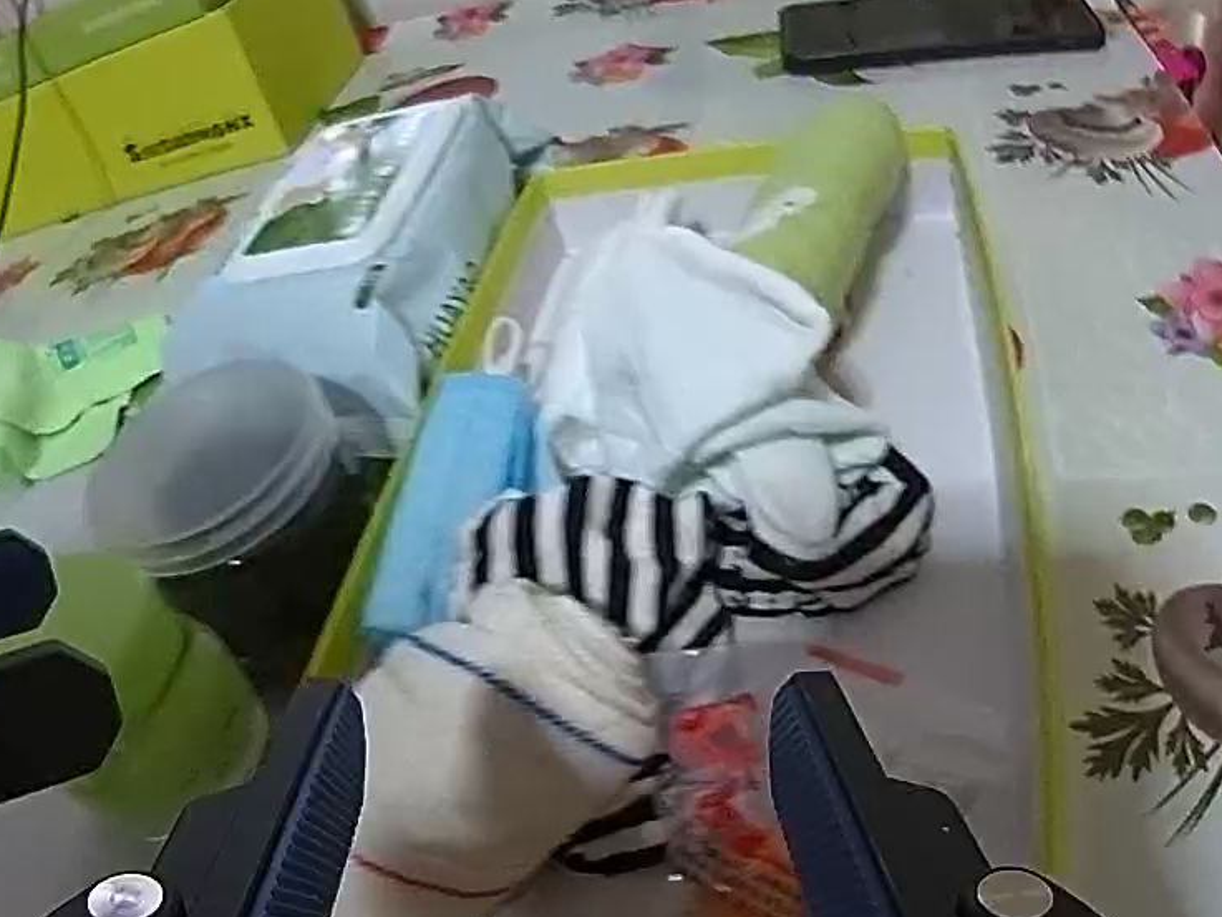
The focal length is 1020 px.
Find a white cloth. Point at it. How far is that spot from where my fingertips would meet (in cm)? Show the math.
Where the fingertips would meet: at (567, 717), depth ≈ 12.9 cm
White cloth: at (511, 727), depth ≈ 17.0 cm
Ahead = object depth − fingertip depth = 17.0 − 12.9 = 4.1 cm
Right of the fingertips ≈ -0.9 cm
Down from the fingertips ≈ 1.3 cm
Distance = √(ahead² + right² + down²) = √(4.1² + (-0.9)² + 1.3²) = 4.4 cm
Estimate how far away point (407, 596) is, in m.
0.229
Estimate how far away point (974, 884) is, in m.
0.077
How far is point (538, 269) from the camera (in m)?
0.357
